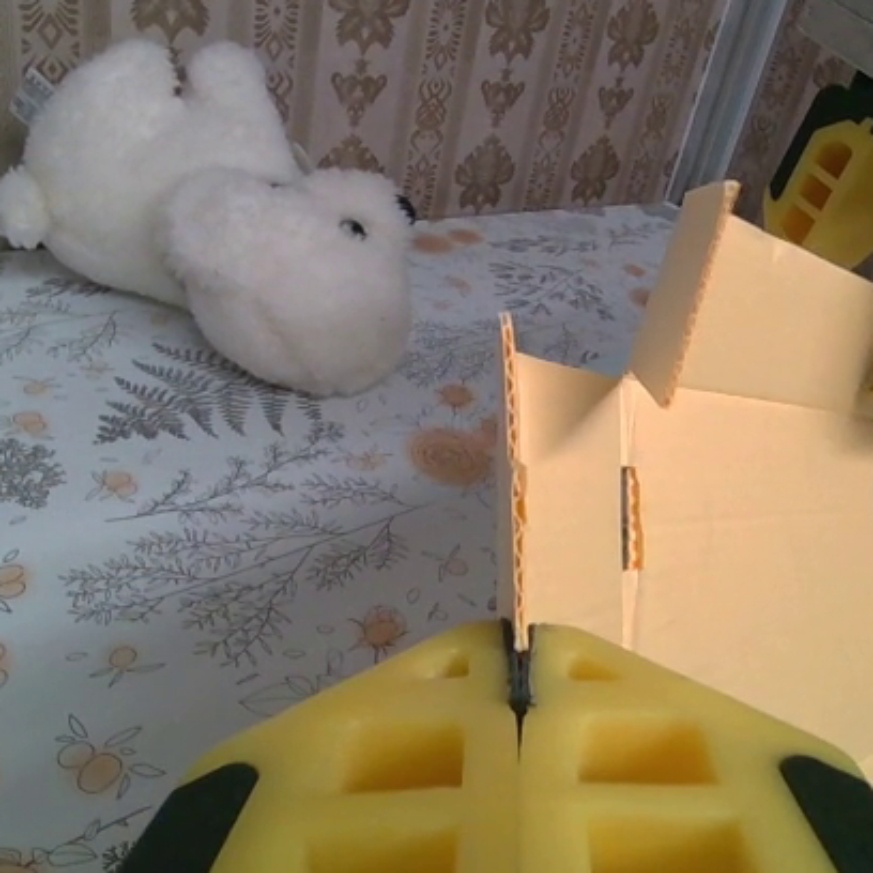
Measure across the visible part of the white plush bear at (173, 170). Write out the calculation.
Actual span ≈ 21.3 cm
Edges: (47, 102), (409, 297)
Span in pixels = √((409 - 47)² + (297 - 102)²) = 411 px
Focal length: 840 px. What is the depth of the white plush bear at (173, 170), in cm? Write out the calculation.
Depth = focal length · actual span / span in pixels = 840 · 21.3 / 411 = 43.5 cm
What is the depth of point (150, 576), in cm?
31.5
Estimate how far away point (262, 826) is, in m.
0.056
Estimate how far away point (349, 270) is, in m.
0.400
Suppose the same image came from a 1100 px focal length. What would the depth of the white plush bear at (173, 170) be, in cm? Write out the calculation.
Depth = focal length · actual span / span in pixels = 1100 · 21.3 / 411 = 57.0 cm
